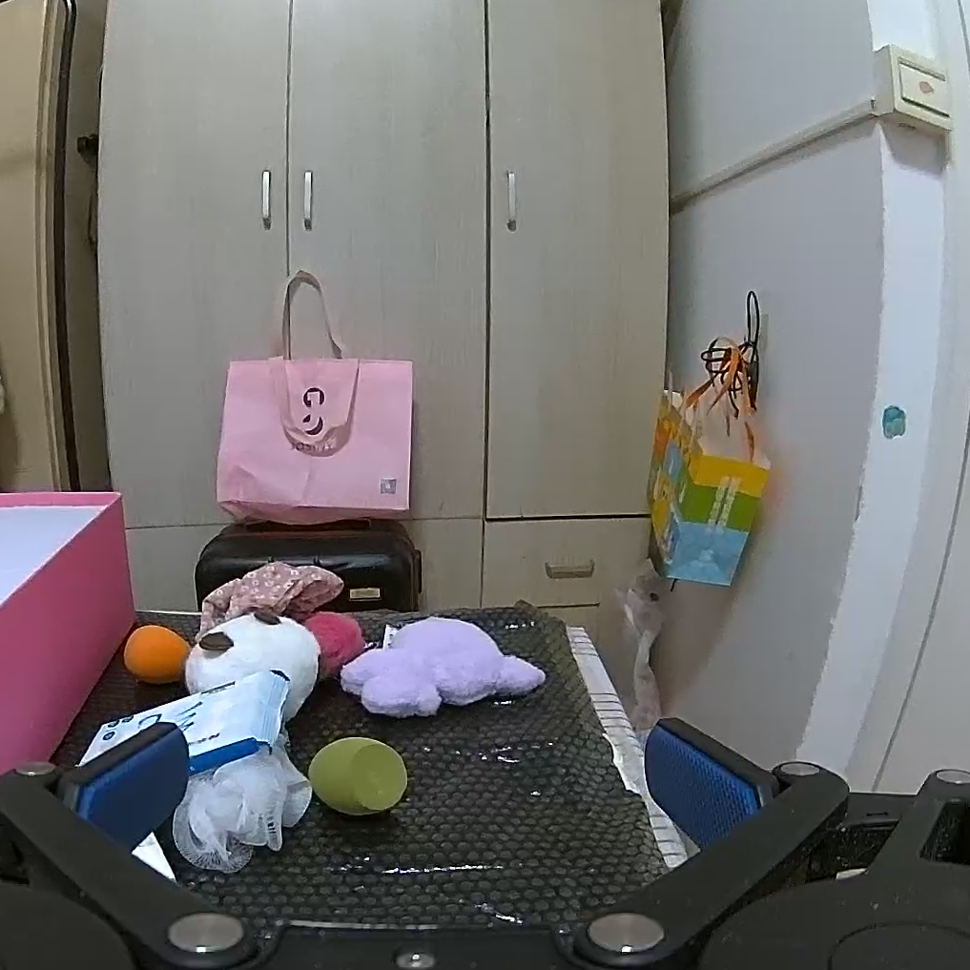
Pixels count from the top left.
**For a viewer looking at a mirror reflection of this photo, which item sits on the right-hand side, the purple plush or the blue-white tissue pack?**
the blue-white tissue pack

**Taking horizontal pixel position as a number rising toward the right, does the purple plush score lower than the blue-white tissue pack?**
no

